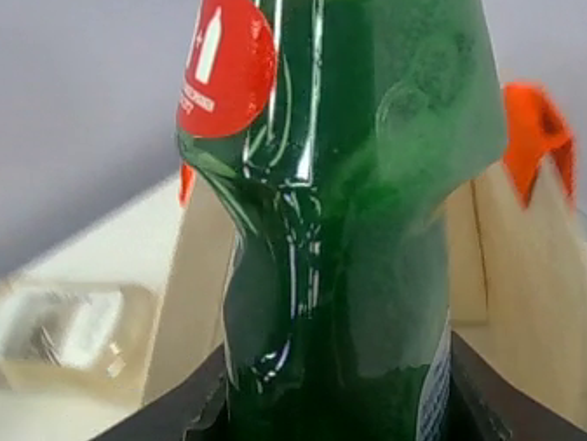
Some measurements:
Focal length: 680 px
Right now, the green bottle near (338, 232) is 3 inches from the gripper tips.
